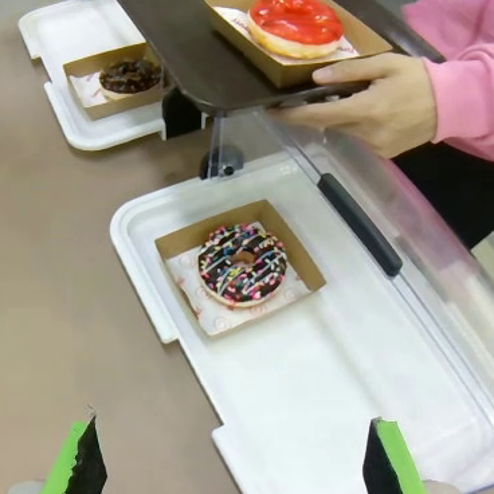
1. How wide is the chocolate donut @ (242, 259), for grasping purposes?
approx. 9.2 centimeters
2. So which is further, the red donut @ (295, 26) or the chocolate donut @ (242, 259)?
the chocolate donut
